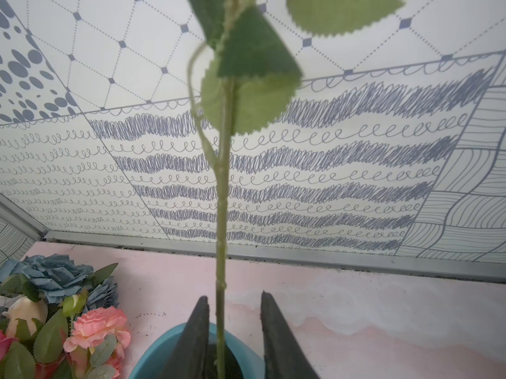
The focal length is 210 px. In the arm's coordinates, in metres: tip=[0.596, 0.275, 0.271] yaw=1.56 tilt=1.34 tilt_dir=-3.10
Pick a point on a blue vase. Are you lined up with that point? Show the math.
Blue vase: at (154, 347)
Going straight down, the gripper lands at: (245, 333)
Error right in the image ≈ -0.050 m
Error up in the image ≈ -0.006 m
Image right, in the arm's axes = (cos(yaw), sin(yaw)) = (cos(1.56), sin(1.56)) = (0.011, 1.000)
Image up, in the arm's axes = (-sin(yaw), cos(yaw)) = (-1.000, 0.011)
Move = error right · image right + error up · image up = -0.050 · (0.011, 1.000) + (-0.006) · (-1.000, 0.011) = (0.005, -0.050) m
Goal = tip + move = (0.596, 0.275) + (0.005, -0.050) = (0.601, 0.225) m
Distance to move = √(0.005² + (-0.050)²) = 0.050 m
Lined up (within 0.02 m)? 0.050 ≥ 0.02, so no
